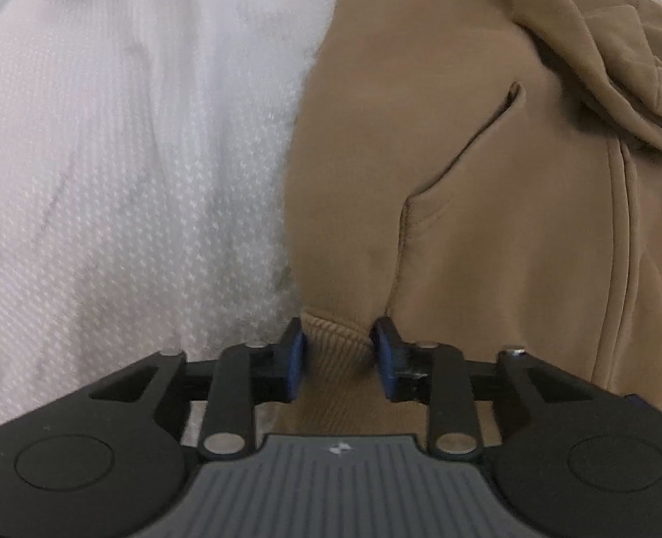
What depth does the camera see the bed at <106, 142> at in mm?
204
Of the spot at pixel <396, 374> and the spot at pixel <42, 312>, is the latter farther from the camera? Answer yes or no.
Yes
Judging from the image, how far is the spot at pixel <241, 62> from the bed at <106, 142> in mm?
102
How far into the scene is the spot at pixel <515, 383>, counting from the camera in mm?
82
Pick the nearer of the spot at pixel <327, 358> and the spot at pixel <241, 62>.
spot at pixel <327, 358>
Range to the spot at pixel <534, 123> in mm?
225
Checking: how far is the spot at pixel <536, 76> from my camera right now in mm?
229
